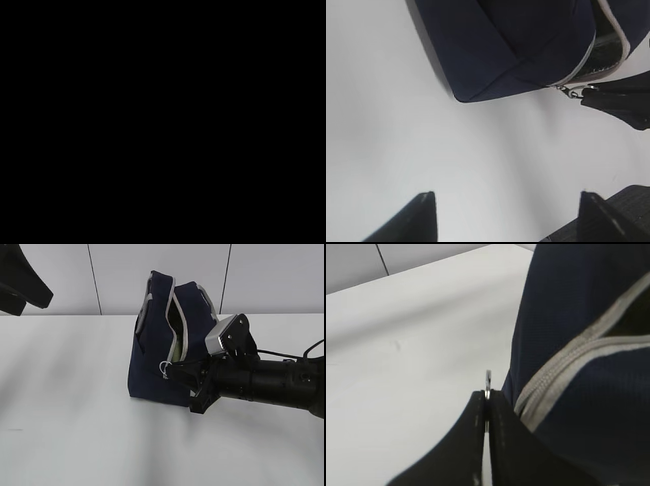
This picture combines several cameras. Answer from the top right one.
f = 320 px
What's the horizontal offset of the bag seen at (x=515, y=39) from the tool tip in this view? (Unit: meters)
right by 0.013 m
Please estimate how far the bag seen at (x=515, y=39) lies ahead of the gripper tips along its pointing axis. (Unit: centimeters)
19.6 cm
